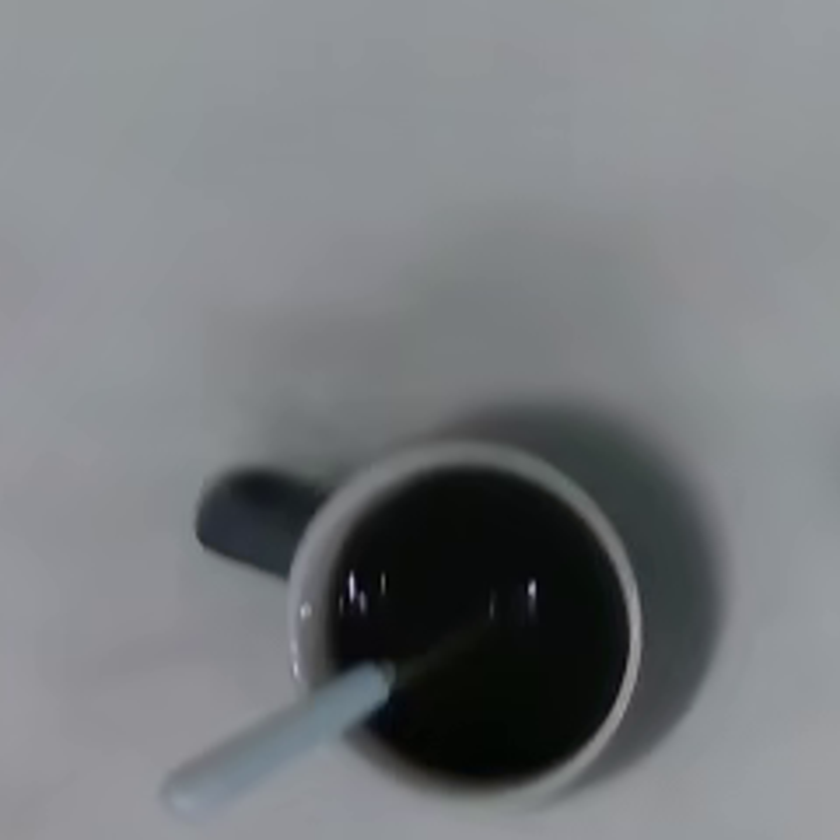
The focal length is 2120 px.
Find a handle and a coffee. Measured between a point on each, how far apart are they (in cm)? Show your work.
Handle: at (253, 516), depth: about 54.3 cm
Coffee: at (470, 544), depth: about 50.0 cm
Difference in the image plane: about 5.0 cm
Depth difference = 54.3 - 50.0 = 4.3 cm
Straight-line distance = sqrt(difference in the image plane^2 + depth difference^2) = sqrt(5.0^2 + 4.3^2) = 6.6 cm
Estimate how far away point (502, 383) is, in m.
0.544
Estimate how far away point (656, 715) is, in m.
0.538
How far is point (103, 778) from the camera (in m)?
0.589
